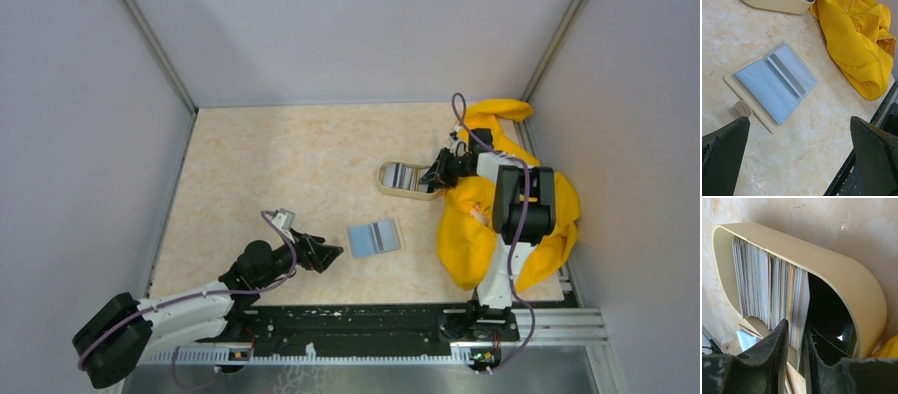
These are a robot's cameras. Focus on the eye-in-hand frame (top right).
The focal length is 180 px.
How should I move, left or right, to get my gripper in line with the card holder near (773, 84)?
Left, as far as I can tell.
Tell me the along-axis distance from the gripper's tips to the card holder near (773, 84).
4.4 inches ahead.
